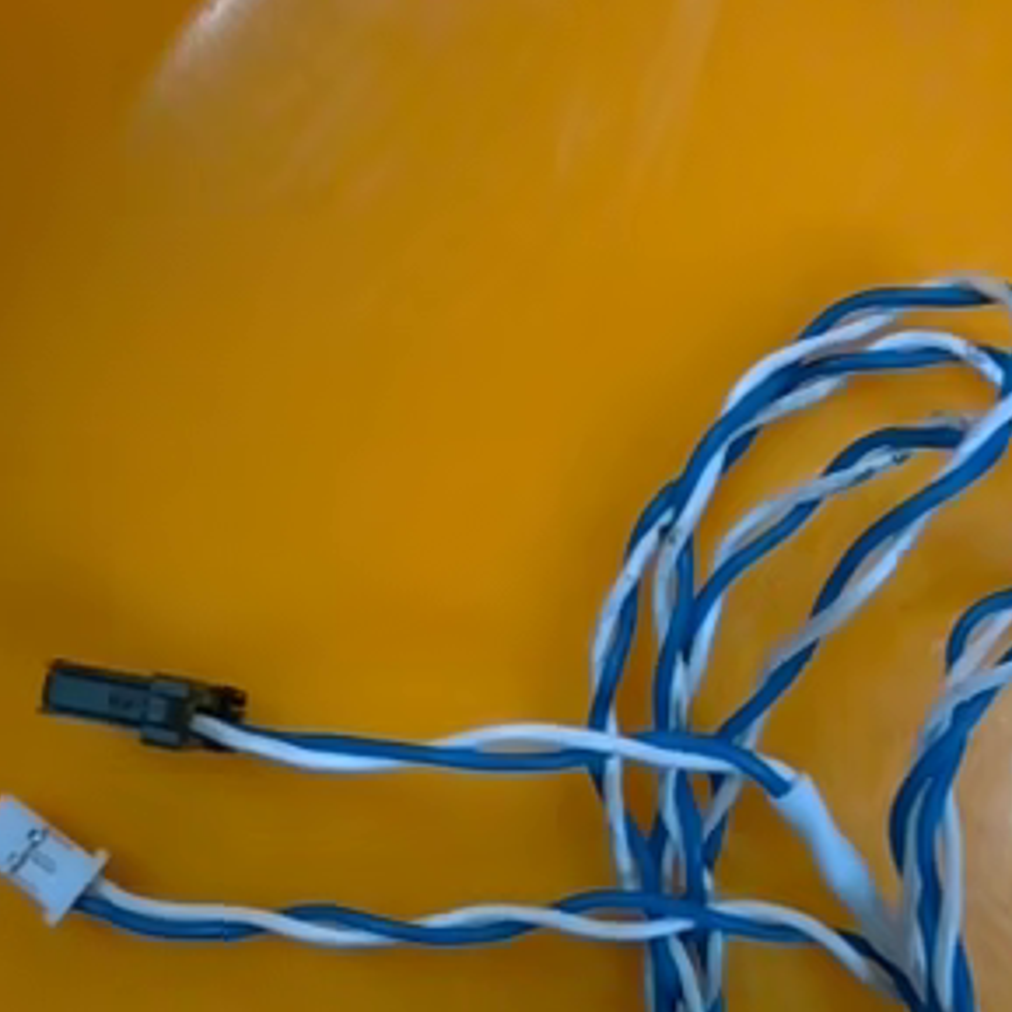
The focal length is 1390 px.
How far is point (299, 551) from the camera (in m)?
0.096
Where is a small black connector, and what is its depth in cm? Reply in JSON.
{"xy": [155, 712], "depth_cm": 9.4}
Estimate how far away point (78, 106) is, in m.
0.091
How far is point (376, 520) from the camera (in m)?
0.096
